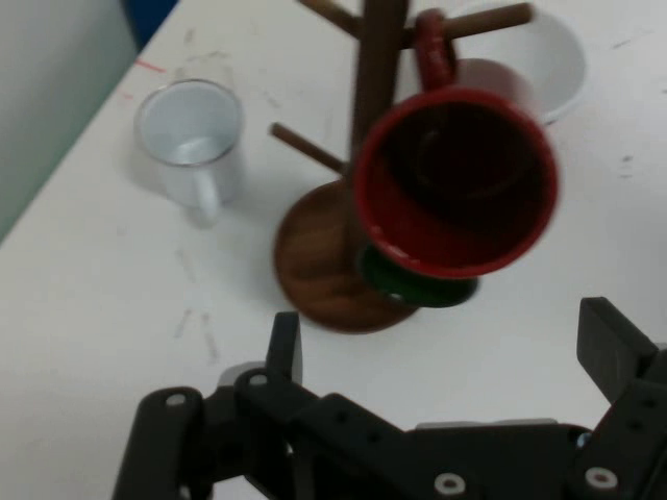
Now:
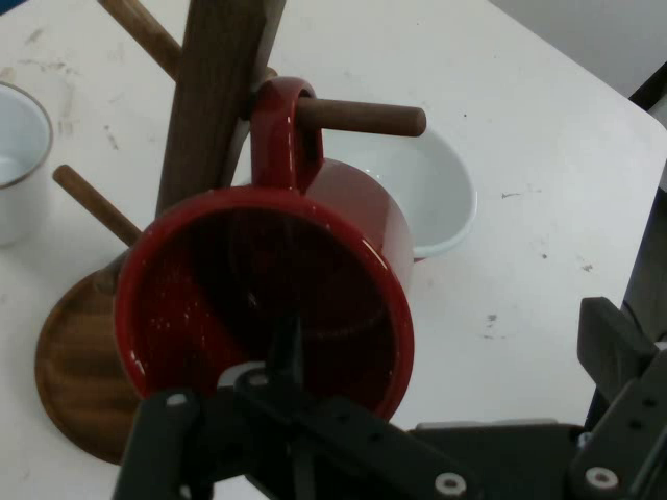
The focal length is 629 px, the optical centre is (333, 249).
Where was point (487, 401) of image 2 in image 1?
[638, 230]
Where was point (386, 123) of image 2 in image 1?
[504, 20]
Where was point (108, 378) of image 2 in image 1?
[329, 276]
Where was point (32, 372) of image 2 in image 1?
[275, 284]
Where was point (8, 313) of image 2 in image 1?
[245, 247]
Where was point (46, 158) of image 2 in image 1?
[242, 126]
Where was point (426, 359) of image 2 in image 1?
[574, 208]
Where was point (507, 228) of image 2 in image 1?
[624, 76]
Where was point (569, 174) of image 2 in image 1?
out of view
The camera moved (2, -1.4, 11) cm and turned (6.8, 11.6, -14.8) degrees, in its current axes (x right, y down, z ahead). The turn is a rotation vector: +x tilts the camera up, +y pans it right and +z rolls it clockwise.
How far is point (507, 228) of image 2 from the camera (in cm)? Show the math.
Same point in image 1: (624, 76)
Lens distortion: small
Without the rotation = (624, 76) rotated by (-6.8, -11.6, 14.8) degrees = (500, 220)
Parallax in y = 220 - 228 = -8 px, too small to triangulate
Depth: about 60.6 cm
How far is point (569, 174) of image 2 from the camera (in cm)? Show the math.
Same point in image 1: out of view, so can't triangulate
Depth: about 67.5 cm
